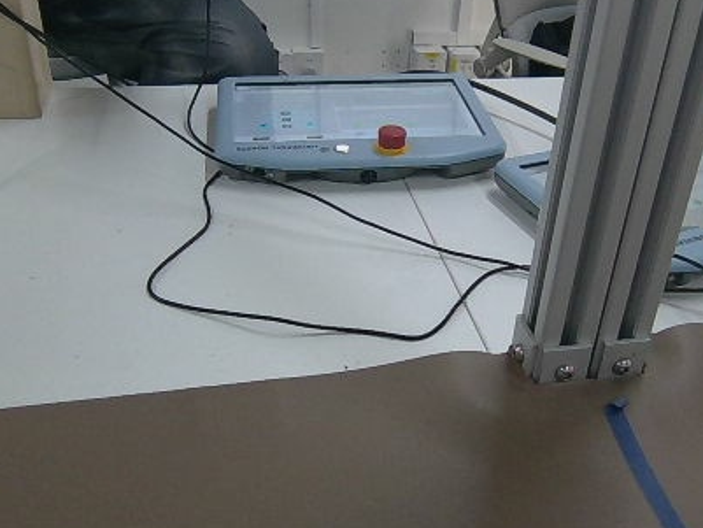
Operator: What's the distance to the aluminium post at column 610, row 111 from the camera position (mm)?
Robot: 343 millimetres.
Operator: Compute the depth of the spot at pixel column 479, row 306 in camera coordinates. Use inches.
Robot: 25.8 inches.
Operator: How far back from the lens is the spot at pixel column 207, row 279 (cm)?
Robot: 68.4 centimetres.
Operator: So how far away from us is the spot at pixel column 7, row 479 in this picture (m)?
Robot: 0.363 metres.
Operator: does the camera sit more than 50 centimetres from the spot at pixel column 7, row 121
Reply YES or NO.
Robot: YES.
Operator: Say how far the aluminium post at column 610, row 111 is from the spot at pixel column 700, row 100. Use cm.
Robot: 3.9 centimetres.
